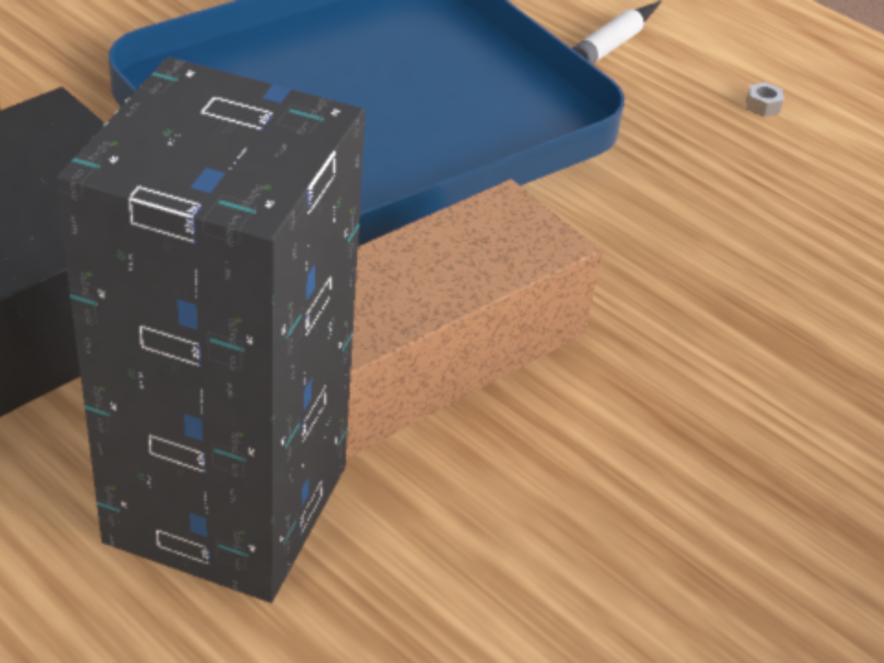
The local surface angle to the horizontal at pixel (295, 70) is 0 degrees.
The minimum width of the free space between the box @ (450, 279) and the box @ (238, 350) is 0.005 m.
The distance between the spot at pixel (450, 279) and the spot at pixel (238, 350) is 0.182 m.
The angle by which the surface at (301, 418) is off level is 90 degrees.
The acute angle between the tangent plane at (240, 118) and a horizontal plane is 0 degrees.
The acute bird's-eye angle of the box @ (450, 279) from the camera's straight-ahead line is 47 degrees.
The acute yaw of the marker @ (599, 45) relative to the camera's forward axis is 34 degrees.
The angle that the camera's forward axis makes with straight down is 47 degrees.
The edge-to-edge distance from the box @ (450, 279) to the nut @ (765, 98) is 0.215 m.
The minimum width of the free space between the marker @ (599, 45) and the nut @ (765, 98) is 0.084 m.
